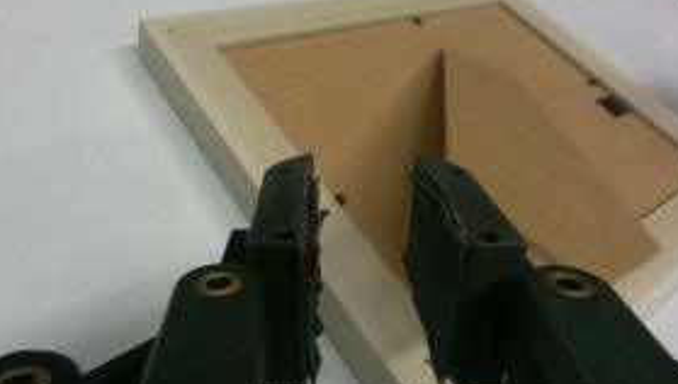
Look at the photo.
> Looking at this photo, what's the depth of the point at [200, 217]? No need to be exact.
In camera coordinates, the point at [200, 217] has a depth of 19 cm.
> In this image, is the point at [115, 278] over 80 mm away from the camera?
yes
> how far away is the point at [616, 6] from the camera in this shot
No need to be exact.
In this image, the depth of the point at [616, 6] is roughly 44 cm.
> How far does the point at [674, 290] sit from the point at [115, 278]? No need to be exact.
Going straight from the point at [115, 278] to the point at [674, 290] covers 23 cm.
